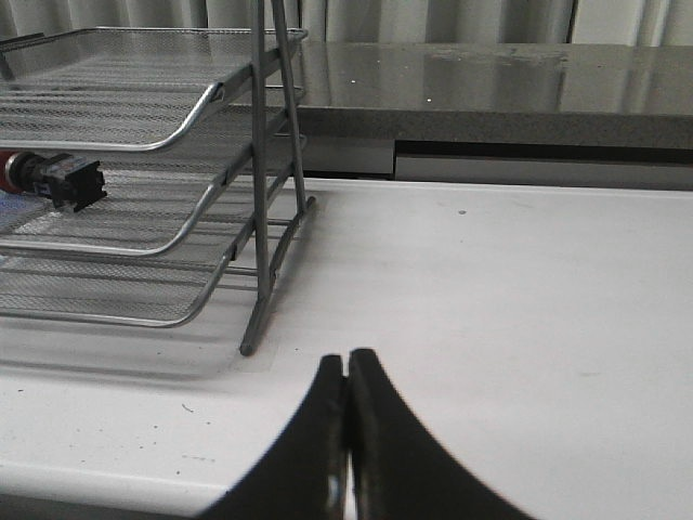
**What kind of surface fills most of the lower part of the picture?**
It is a plain white, flat tabletop with a few small dark marks.

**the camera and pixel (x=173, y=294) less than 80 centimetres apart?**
Yes

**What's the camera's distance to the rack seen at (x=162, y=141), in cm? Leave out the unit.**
31.1

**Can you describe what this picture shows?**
A grey mesh rack holding a black and red item stands on a white table, with a dark glossy surface behind it and dark gripper fingers at the bottom edge.

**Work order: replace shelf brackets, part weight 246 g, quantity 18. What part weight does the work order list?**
The work order lists a part weight of 246 g.

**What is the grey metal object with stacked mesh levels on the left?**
It is a wire mesh rack with several tiers.

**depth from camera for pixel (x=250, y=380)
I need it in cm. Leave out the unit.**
37.2

